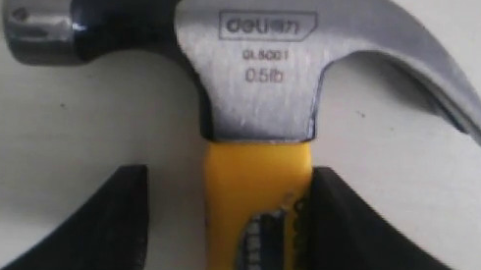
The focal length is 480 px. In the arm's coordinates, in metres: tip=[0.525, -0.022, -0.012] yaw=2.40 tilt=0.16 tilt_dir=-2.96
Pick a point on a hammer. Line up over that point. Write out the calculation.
Hammer: at (253, 54)
Where the gripper would land: (229, 201)
Gap right in the image ≈ 0.003 m
Gap up in the image ≈ 0.039 m
Image right, in the arm's axes = (cos(yaw), sin(yaw)) = (cos(2.40), sin(2.40)) = (-0.737, 0.675)
Image up, in the arm's axes = (-sin(yaw), cos(yaw)) = (-0.675, -0.737)
Move = gap right × image right + gap up × image up = 0.003 × (-0.737, 0.675) + 0.039 × (-0.675, -0.737) = (-0.029, -0.027) m
Target = tip + move = (0.525, -0.022) + (-0.029, -0.027) = (0.496, -0.049) m
Length of the move = √((-0.029)² + (-0.027)²) = 0.040 m
Lined up before moving (within 0.02 m)? 0.040 ≥ 0.02, so no
